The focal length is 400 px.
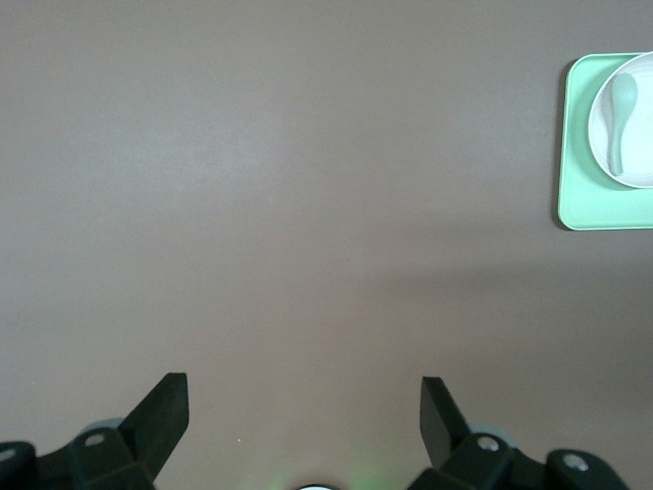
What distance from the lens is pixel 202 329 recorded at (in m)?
0.672

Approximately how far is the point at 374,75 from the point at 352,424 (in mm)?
584

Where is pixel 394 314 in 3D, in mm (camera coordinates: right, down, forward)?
(108, 110, 664)

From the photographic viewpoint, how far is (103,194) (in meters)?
0.639

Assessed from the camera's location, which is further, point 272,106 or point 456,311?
point 456,311

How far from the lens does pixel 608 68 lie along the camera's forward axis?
0.594 metres

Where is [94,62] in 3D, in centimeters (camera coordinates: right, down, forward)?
(-36.5, -28.9, 60.8)

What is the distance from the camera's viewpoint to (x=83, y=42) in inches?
23.75

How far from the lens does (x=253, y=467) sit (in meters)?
0.712

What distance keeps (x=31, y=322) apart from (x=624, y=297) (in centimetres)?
100.9

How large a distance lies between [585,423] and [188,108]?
85.6 cm

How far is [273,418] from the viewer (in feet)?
2.283

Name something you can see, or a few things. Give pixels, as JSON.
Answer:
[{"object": "plate", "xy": [643, 143]}]

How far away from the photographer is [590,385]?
0.679 m

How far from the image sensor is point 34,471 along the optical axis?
99mm

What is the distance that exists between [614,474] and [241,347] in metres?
0.632

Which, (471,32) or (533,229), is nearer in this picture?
(471,32)
